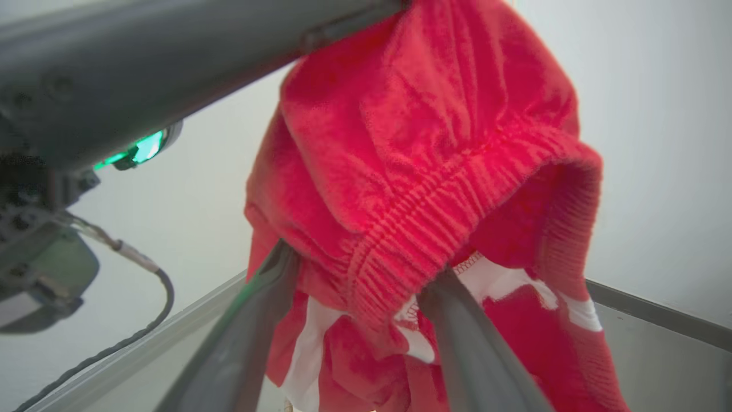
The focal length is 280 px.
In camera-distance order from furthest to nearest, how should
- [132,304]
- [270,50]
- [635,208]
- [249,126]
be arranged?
1. [249,126]
2. [132,304]
3. [635,208]
4. [270,50]

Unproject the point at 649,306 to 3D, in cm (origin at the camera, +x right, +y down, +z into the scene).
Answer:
(54.5, 15.0, 51.0)

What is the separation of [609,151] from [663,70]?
0.415 feet

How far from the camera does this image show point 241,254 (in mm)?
717

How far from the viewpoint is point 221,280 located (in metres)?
0.704

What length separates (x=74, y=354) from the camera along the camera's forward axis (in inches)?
19.07

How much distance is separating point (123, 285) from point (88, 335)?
0.374 ft

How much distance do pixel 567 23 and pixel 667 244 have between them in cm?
39.5

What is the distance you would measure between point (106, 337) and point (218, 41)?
70.3 centimetres

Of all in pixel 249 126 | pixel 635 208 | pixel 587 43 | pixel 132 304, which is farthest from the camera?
pixel 249 126

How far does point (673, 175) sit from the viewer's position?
0.398 meters

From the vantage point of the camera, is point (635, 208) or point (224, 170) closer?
point (635, 208)

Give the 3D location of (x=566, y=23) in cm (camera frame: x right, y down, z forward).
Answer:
(30.0, -31.0, 40.1)

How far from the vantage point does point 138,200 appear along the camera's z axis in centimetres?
49.9

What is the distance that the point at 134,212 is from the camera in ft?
1.641

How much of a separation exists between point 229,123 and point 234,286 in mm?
398

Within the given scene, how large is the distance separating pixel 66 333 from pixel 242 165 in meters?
0.461

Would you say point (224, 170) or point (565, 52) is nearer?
point (565, 52)

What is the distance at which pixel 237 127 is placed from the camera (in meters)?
0.618

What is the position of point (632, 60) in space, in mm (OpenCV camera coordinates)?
(375, -238, 370)

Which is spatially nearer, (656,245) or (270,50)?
(270,50)

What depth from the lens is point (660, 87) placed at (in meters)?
0.363

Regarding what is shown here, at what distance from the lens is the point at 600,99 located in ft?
1.371
